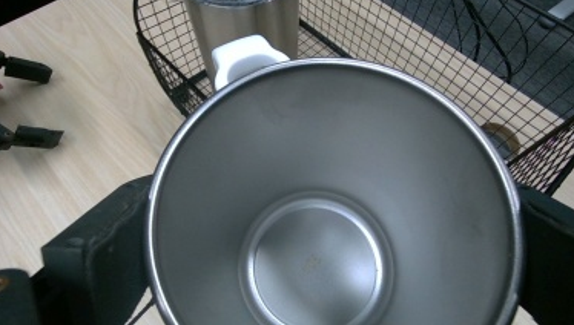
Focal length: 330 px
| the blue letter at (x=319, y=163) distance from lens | No blue letter visible. |
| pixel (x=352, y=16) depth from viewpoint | 45.9 cm. |
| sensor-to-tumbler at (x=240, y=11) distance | 22.3 cm. |
